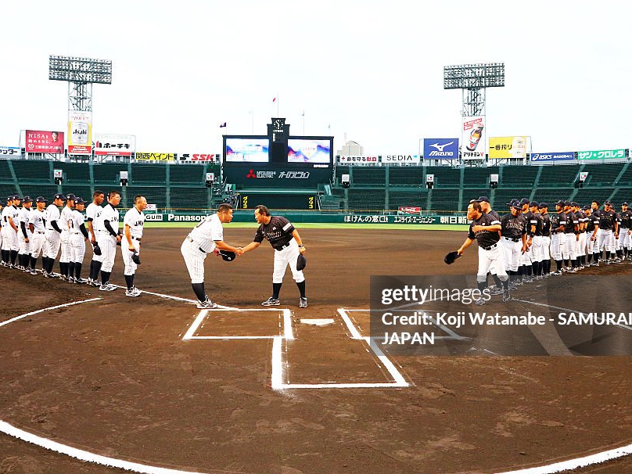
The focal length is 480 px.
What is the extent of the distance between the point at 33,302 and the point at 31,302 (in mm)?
34

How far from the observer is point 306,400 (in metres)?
5.20

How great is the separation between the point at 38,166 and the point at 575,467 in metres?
70.2

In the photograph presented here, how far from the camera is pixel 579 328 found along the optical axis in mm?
8558

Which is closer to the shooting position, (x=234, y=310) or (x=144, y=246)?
(x=234, y=310)

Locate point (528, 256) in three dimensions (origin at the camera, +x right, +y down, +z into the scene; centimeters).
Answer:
(612, 57, 1434)

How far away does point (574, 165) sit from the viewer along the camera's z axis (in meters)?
65.6

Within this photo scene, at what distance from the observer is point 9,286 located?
12198 mm

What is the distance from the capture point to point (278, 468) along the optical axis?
3851mm

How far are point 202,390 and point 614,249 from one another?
1919cm

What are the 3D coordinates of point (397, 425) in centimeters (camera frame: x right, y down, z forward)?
(77, 178, 465)

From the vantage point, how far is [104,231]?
38.7ft

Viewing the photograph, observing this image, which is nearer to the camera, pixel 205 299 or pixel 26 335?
pixel 26 335

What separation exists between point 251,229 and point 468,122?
40.2 metres

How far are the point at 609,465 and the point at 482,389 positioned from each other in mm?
1674

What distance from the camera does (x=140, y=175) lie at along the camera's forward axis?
6433 cm

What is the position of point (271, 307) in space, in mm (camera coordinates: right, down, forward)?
(-941, 1467, 10039)

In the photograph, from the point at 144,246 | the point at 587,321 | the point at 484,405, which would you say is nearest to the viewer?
the point at 484,405

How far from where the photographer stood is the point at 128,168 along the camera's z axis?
64.7 metres

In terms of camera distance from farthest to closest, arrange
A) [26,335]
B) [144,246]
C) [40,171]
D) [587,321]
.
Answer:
[40,171] > [144,246] > [587,321] > [26,335]

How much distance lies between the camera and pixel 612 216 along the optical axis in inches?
753

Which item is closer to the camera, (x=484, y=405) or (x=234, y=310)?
(x=484, y=405)

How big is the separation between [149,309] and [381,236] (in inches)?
1011
